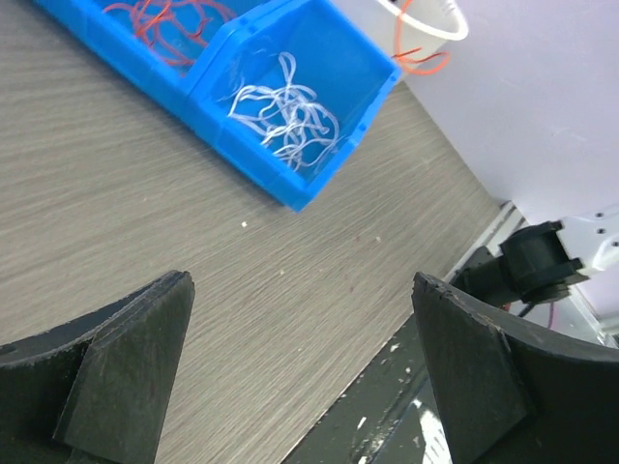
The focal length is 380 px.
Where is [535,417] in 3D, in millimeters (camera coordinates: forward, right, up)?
(70, 42, -34)

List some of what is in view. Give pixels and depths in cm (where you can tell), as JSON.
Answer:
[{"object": "orange cable", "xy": [424, 63]}, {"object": "table", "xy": [300, 290], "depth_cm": 38.7}]

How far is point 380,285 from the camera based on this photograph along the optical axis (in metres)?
0.45

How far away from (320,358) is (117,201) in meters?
0.23

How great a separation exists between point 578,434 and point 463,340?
4.0cm

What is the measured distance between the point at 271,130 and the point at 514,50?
0.50 metres

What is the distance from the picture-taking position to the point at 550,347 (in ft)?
0.24

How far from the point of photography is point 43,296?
0.27m

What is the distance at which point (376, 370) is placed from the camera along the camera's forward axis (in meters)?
0.39

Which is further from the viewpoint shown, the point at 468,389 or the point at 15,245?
the point at 15,245

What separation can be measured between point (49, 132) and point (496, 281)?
20.16 inches

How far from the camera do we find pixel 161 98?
0.36 m

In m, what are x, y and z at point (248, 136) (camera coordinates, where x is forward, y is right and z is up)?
(0.365, -0.060, 0.094)

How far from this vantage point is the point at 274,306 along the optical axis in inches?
14.27

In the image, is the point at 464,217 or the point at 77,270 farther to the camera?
the point at 464,217

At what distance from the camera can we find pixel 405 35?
0.53 metres

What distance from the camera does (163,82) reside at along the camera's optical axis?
350mm

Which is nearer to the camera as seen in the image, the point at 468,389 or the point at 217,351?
the point at 468,389
